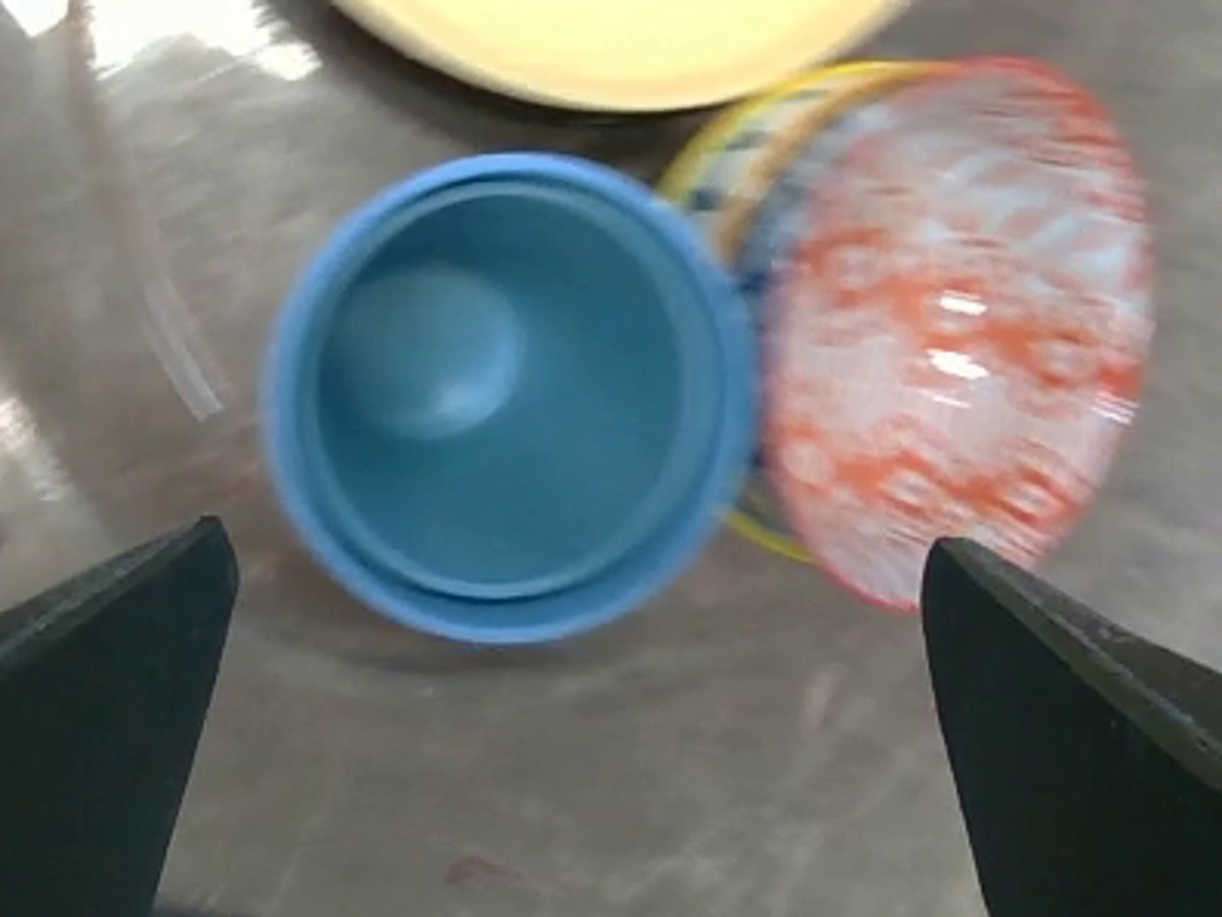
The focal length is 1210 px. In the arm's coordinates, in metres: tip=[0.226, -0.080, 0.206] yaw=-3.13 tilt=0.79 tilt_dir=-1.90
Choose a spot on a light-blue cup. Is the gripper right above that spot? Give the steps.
Light-blue cup: pixel (513, 362)
Where the gripper would land: (380, 377)
Offset right in the picture ≈ 0.036 m
Offset up in the picture ≈ 0.004 m
Picture right, in the arm's axes = (cos(yaw), sin(yaw)) = (cos(-3.13), sin(-3.13)) = (-1.000, -0.012)
Picture up, in the arm's axes = (-sin(yaw), cos(yaw)) = (0.012, -1.000)
Move = offset right · picture right + offset up · picture up = 0.036 · (-1.000, -0.012) + 0.004 · (0.012, -1.000) = (-0.036, -0.004) m
New position = tip + move = (0.226, -0.080) + (-0.036, -0.004) = (0.190, -0.084) m
Length of the move = √((-0.036)² + (-0.004)²) = 0.036 m
Lined up (within 0.02 m)? 0.036 ≥ 0.02, so no
